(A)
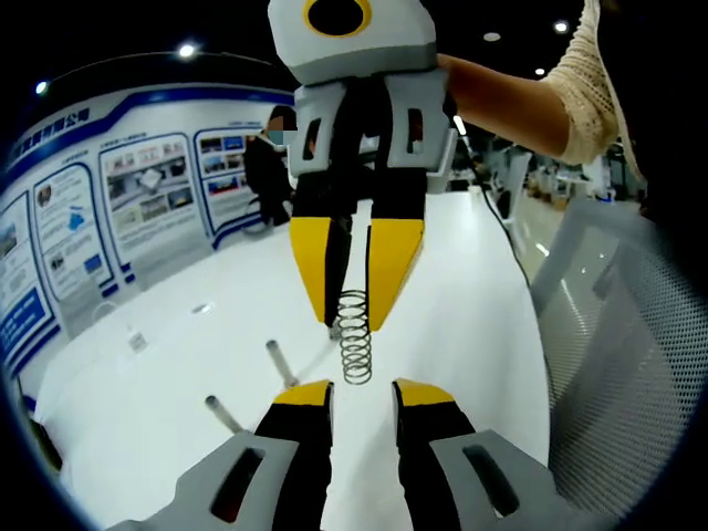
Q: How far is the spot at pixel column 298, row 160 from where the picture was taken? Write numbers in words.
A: Ten centimetres
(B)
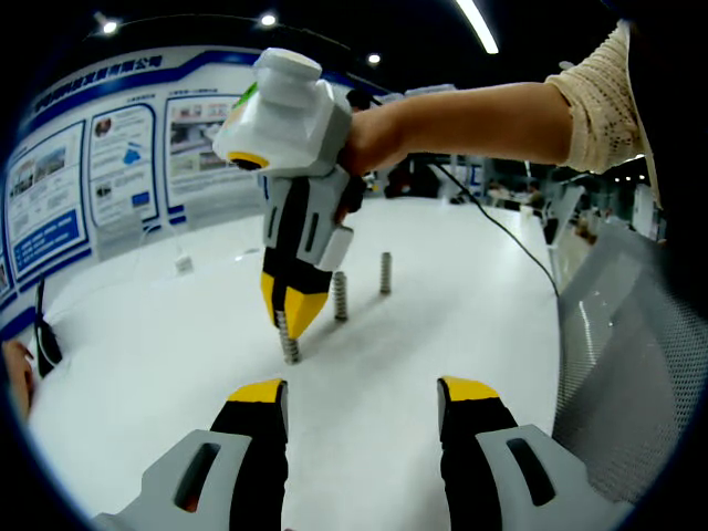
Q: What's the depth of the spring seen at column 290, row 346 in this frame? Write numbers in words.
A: Nineteen centimetres
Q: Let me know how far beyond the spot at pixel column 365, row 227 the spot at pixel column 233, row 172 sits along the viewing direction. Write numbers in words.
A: One hundred nine centimetres
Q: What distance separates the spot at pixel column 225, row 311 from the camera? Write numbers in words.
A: Twenty-eight centimetres
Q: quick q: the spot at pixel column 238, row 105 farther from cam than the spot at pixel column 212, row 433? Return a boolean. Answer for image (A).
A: True
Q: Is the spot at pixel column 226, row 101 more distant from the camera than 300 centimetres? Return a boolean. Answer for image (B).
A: False
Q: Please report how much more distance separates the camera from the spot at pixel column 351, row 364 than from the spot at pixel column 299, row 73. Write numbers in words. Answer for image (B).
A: Twelve centimetres
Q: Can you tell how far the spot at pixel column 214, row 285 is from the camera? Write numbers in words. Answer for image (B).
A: Thirty-four centimetres
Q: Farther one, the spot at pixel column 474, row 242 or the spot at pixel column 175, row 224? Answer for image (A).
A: The spot at pixel column 175, row 224
